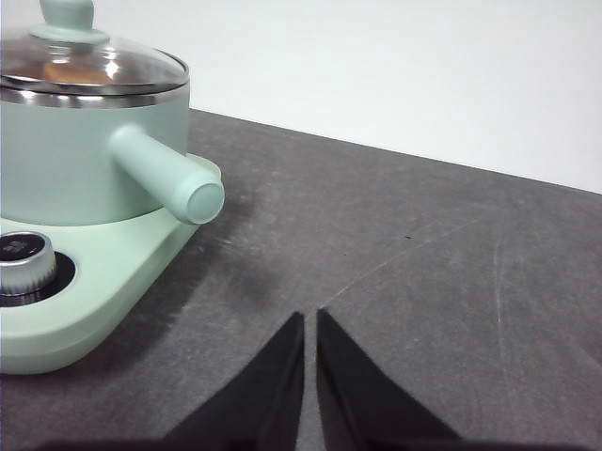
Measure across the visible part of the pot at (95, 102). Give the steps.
Physical size ≈ 13.5 cm
Edge pixels: (111, 37), (112, 221)
Size in pixels = √((112 − 111)² + (221 − 37)²) = 184 px
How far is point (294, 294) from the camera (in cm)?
34.6
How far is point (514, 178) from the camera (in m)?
0.70
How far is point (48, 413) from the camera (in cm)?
22.6
